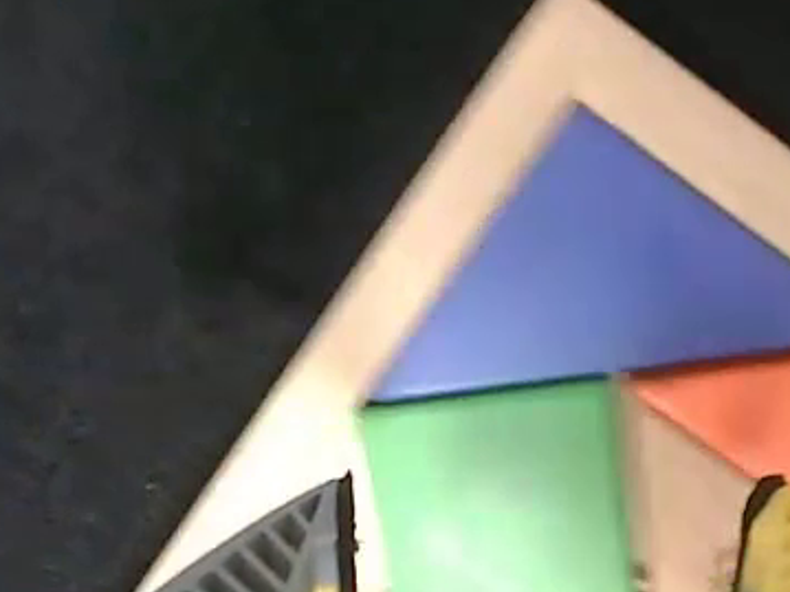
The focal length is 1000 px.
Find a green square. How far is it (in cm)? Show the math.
Location: (498, 500)
Edge pixels: (380, 520), (625, 495)
Apparent span = √((625 − 380)² + (520 − 495)²) = 246 px
True span ≈ 3.4 cm
Depth = focal length × true span ÷ apparent span = 1000 × 3.4 ÷ 246 = 13.8 cm
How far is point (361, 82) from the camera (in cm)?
12.8
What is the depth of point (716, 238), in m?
0.126
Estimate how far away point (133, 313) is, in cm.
14.2
